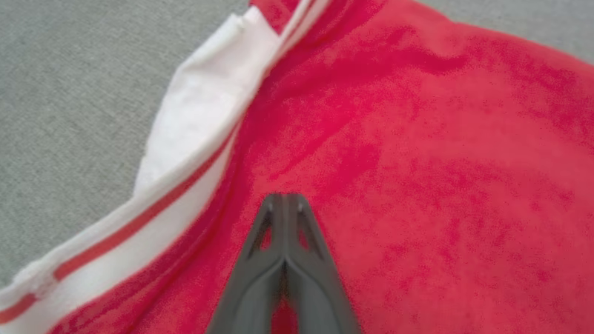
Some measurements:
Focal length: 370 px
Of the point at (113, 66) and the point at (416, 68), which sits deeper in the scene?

point at (113, 66)

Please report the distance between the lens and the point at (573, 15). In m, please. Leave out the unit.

0.173

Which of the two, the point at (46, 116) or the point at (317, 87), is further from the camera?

point at (46, 116)

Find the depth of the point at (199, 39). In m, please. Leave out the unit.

0.177

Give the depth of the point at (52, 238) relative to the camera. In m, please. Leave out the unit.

0.133

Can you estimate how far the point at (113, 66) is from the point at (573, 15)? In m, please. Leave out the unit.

0.220

